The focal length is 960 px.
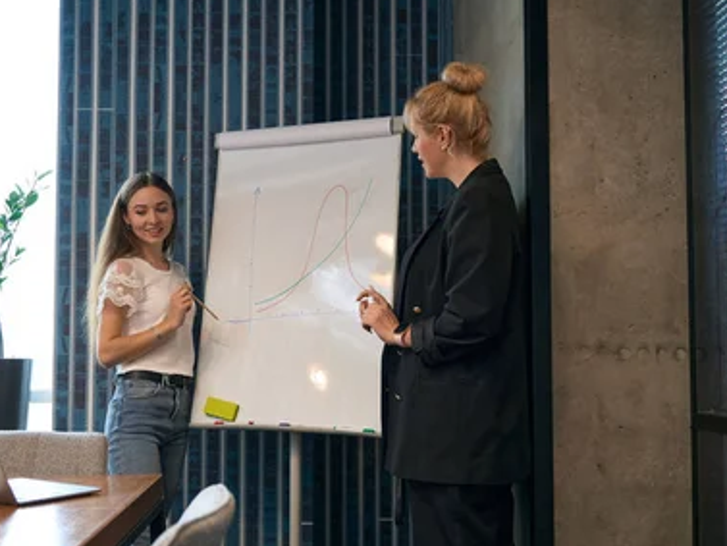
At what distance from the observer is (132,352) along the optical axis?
9.43ft

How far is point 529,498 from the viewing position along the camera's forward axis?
8.20 ft

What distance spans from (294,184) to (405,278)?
82 centimetres

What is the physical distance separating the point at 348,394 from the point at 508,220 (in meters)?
0.89

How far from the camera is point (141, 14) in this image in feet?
11.6

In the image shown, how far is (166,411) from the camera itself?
2.89 m

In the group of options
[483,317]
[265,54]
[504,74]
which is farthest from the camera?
[265,54]

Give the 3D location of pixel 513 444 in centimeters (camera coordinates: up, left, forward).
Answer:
(-41, -36, 229)

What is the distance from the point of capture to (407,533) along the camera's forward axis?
3.84 m

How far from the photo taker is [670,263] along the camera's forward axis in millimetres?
2495

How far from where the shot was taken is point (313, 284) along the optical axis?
3095 millimetres

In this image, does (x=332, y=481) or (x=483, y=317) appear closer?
(x=483, y=317)

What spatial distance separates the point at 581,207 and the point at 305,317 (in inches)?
38.7

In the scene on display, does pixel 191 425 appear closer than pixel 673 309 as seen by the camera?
No

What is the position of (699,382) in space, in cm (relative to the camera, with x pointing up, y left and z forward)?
(-28, -84, 243)

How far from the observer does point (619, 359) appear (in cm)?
248

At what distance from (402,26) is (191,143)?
1074 millimetres

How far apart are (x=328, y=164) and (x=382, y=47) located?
100cm

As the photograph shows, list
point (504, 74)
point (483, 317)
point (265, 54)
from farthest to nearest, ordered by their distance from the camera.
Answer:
point (265, 54)
point (504, 74)
point (483, 317)

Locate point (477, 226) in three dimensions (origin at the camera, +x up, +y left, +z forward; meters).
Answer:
(0.11, -0.27, 2.29)

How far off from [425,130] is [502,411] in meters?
0.74

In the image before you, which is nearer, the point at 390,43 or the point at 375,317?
the point at 375,317

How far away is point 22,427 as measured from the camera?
3288 mm
